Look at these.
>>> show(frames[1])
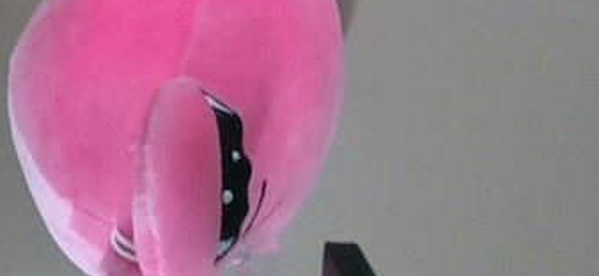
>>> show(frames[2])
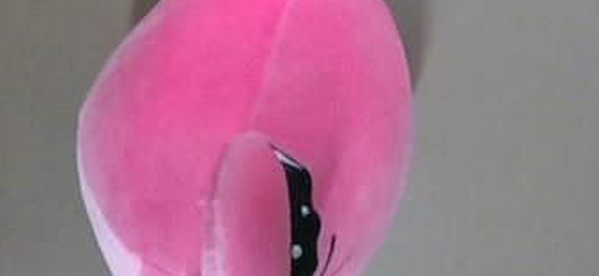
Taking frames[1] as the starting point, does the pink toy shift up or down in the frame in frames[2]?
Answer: Down
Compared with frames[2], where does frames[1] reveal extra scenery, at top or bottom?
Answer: Bottom
